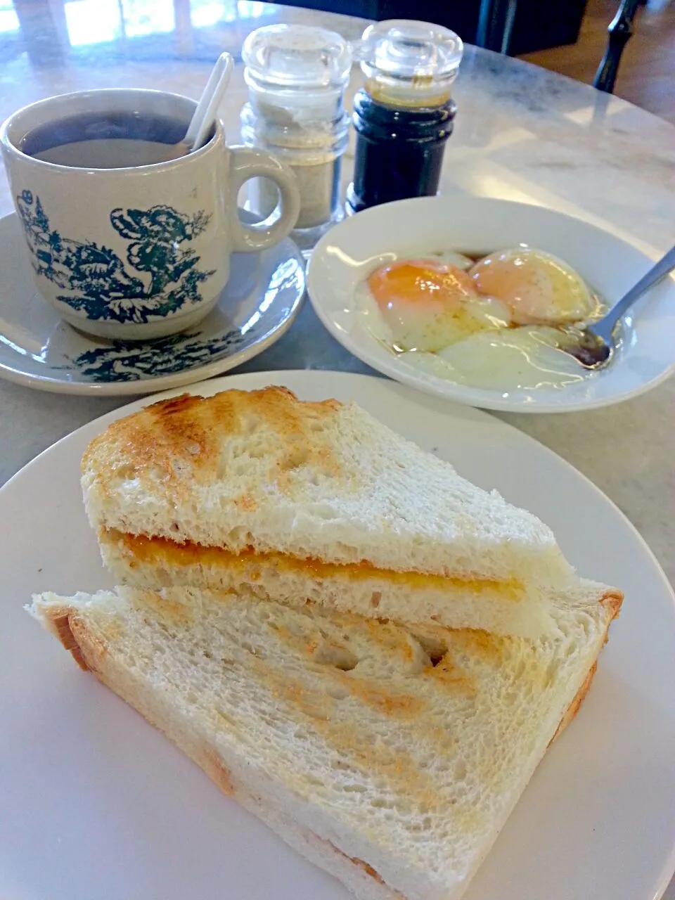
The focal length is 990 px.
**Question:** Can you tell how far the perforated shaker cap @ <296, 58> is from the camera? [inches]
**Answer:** 16.1 inches

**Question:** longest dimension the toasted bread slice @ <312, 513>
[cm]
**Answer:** 15.2 centimetres

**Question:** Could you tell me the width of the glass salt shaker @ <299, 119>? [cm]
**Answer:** 4.5 centimetres

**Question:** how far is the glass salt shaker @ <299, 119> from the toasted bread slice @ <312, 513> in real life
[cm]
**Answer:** 19.4 centimetres

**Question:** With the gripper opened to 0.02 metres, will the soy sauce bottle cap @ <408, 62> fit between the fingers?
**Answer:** No

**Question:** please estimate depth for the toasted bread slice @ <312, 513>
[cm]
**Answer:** 29.8 centimetres

